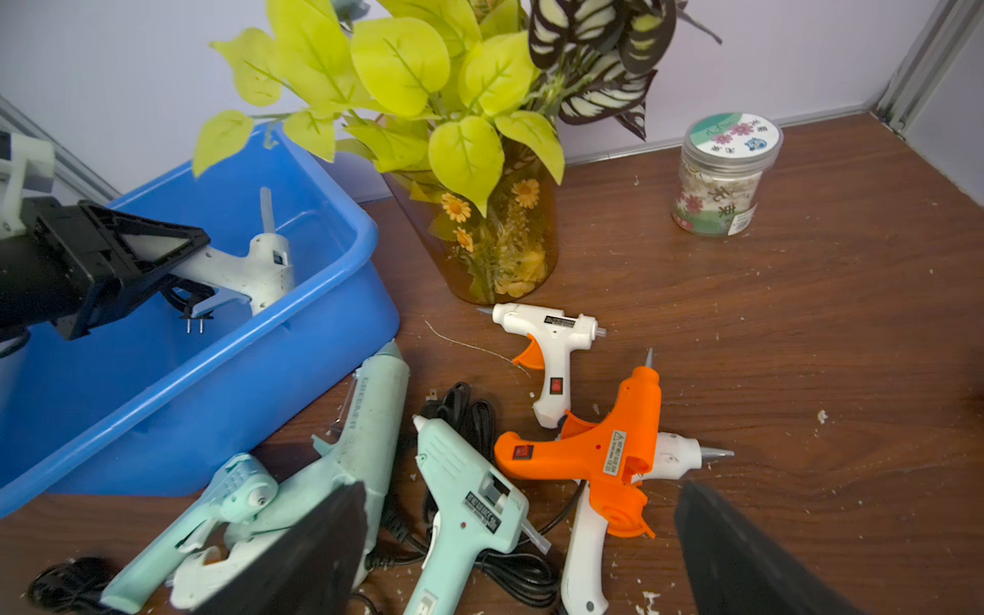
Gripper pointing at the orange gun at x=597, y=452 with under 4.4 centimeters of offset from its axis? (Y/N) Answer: N
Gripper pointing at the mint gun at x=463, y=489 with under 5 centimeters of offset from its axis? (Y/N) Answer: N
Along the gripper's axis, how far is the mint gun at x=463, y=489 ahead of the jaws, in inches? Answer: Ignoring sideways offset, the mint gun at x=463, y=489 is ahead of the fingertips along the gripper's axis by 3.8 inches.
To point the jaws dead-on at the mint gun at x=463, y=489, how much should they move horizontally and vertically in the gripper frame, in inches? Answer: Aligning the claw with the mint gun at x=463, y=489 in gripper coordinates takes 1.5 inches left and 4.8 inches down.
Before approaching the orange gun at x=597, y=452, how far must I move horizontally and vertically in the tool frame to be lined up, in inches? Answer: The sideways and vertical offset from the gripper's axis to the orange gun at x=597, y=452 is 2.1 inches right and 3.8 inches down.
